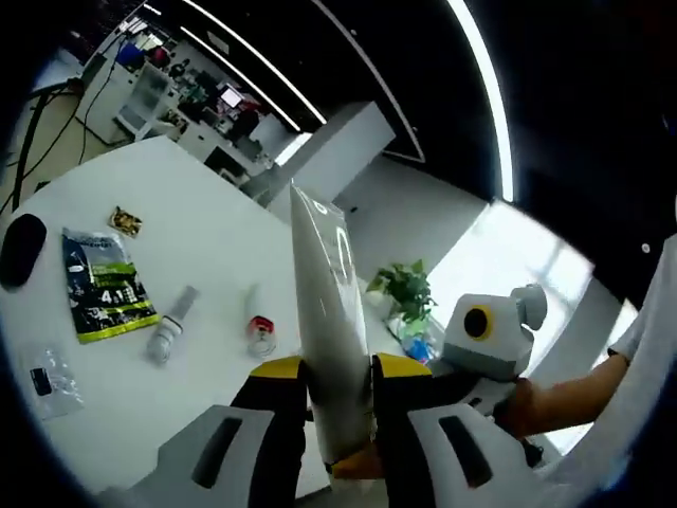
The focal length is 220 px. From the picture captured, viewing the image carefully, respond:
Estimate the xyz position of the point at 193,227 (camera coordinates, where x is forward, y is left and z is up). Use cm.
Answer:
(42.0, 33.5, 6.1)

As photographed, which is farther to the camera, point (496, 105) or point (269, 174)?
point (269, 174)

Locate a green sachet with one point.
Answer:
[106, 286]

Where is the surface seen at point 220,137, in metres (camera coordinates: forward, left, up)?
(2.385, 1.631, 1.564)

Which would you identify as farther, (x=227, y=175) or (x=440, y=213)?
(x=440, y=213)

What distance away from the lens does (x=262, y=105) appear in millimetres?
4279

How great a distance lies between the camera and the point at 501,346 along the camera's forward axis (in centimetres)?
11.7

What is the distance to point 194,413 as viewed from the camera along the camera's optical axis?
0.463 feet

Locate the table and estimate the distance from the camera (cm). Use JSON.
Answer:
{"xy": [201, 221], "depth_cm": 47.0}

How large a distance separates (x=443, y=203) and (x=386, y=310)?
7.869 ft

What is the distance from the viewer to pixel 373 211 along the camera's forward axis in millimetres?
3543

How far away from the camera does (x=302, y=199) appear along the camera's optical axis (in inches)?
3.95

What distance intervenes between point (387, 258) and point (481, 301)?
9.630ft

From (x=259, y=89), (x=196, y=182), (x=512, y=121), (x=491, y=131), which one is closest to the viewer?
(x=196, y=182)

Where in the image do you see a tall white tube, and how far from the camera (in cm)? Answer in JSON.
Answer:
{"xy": [324, 306], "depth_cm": 9.2}

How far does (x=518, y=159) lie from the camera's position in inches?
67.00

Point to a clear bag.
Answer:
(47,376)

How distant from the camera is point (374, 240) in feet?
10.747

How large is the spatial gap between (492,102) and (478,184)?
1763 millimetres

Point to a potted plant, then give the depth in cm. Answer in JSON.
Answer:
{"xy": [408, 291], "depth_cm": 109.9}

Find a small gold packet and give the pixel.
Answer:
(125,220)

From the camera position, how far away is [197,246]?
0.384 m

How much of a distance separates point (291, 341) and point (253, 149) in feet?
11.825
